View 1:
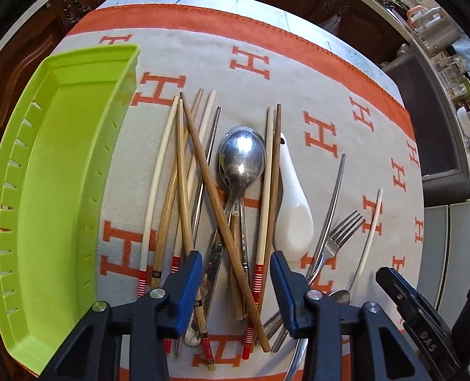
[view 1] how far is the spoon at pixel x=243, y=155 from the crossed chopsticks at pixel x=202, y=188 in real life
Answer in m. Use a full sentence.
Taking depth into account, the crossed chopsticks at pixel x=202, y=188 and the spoon at pixel x=243, y=155 are 0.043 m apart.

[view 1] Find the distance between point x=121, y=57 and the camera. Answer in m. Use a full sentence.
The range from the camera to point x=121, y=57 is 0.126 m.

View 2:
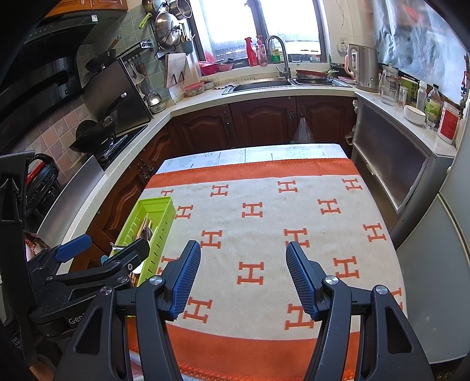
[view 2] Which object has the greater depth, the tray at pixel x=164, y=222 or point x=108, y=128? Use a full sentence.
For the tray at pixel x=164, y=222 versus point x=108, y=128, the deeper object is point x=108, y=128.

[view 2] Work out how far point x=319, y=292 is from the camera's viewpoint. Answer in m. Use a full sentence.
Point x=319, y=292 appears at a camera distance of 0.072 m.

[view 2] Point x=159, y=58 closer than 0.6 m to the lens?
no

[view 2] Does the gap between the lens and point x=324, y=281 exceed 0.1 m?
no

